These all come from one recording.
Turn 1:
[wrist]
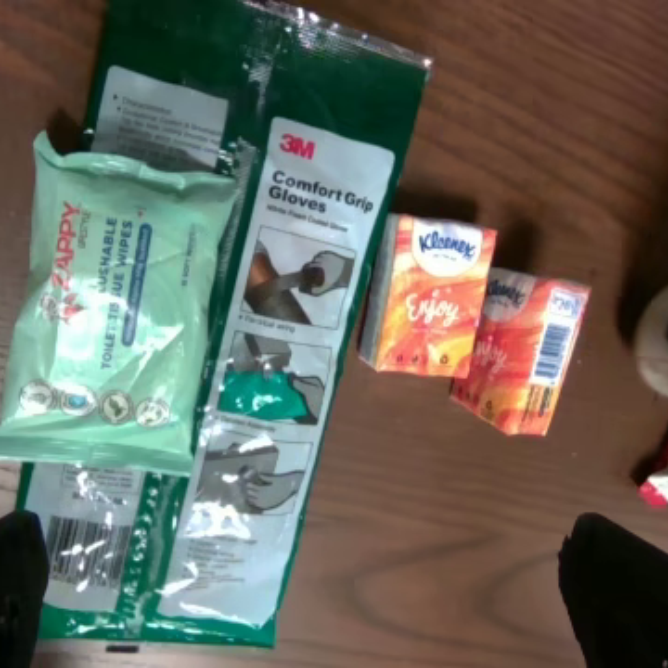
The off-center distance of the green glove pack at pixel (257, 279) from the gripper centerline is 19 millimeters to the left.
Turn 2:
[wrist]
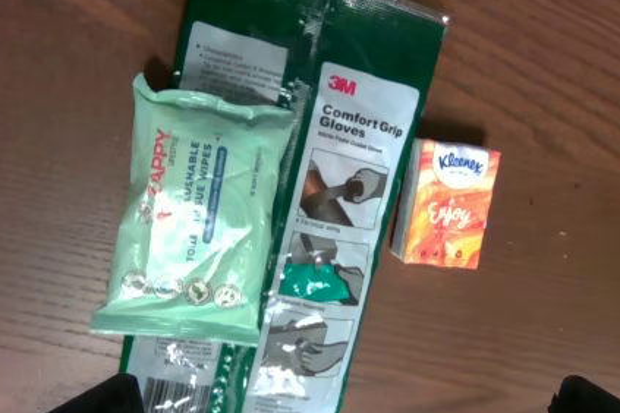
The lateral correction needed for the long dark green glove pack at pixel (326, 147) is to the left.
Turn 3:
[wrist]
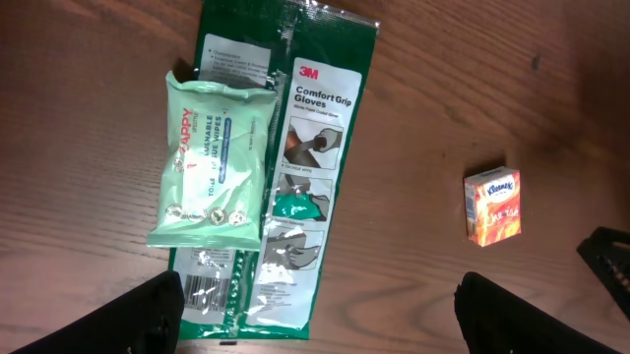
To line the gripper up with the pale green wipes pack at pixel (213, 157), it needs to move 75 millimeters to the left.
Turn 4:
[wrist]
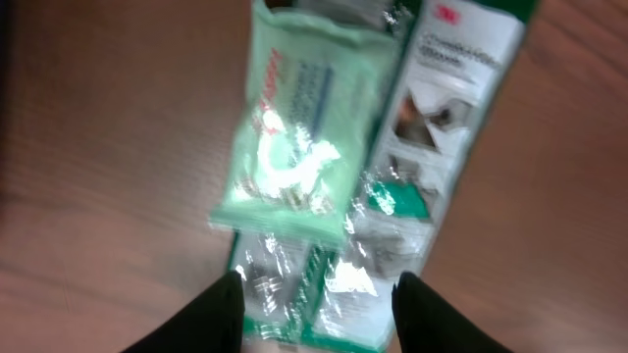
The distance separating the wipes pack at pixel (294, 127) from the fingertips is 95 millimeters.
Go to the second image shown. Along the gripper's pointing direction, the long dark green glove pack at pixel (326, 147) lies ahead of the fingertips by 185 millimeters.
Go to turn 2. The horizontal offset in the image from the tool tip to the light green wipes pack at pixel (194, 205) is 72 millimeters to the left.
